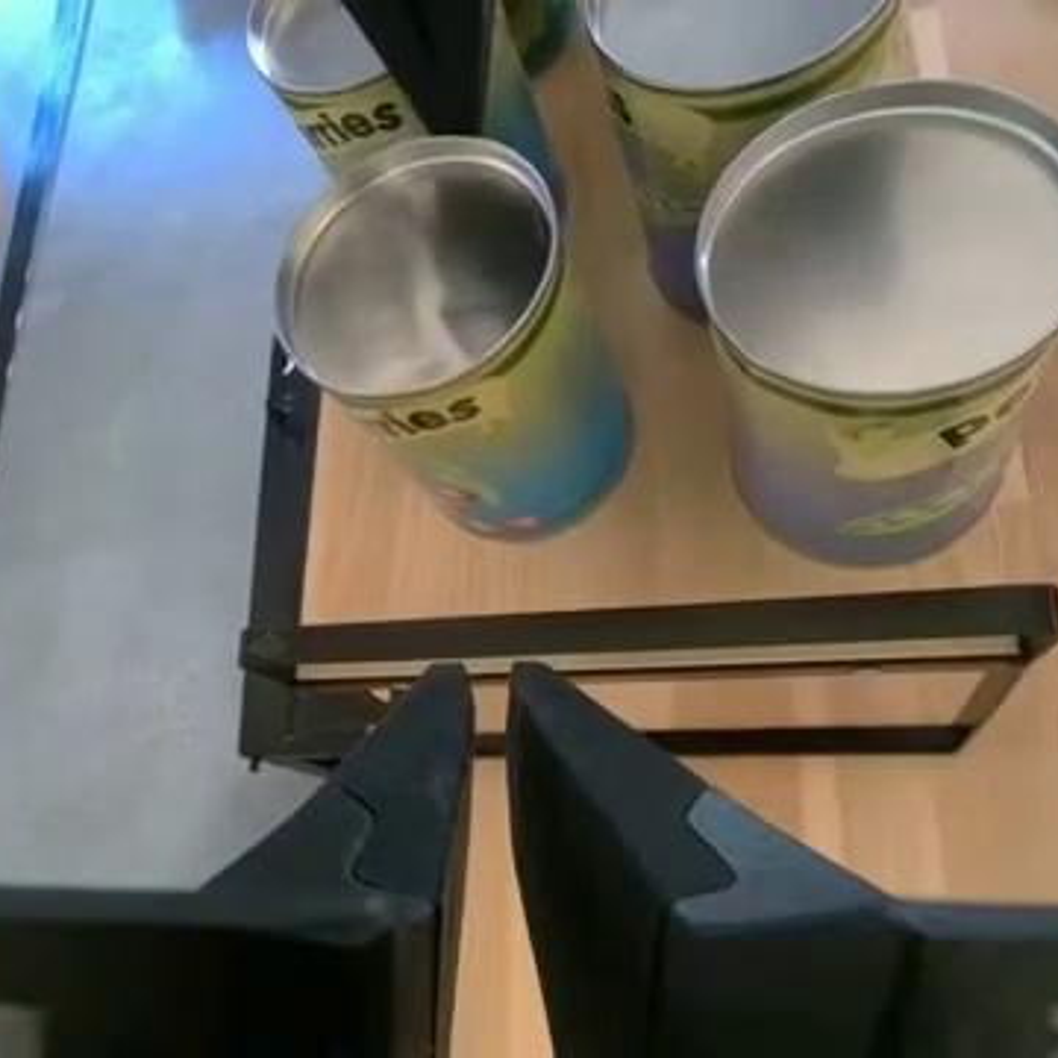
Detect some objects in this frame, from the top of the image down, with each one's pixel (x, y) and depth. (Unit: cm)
1. metal tin can: [692, 83], 20.3 cm
2. metal tin can: [433, 295], 21.1 cm

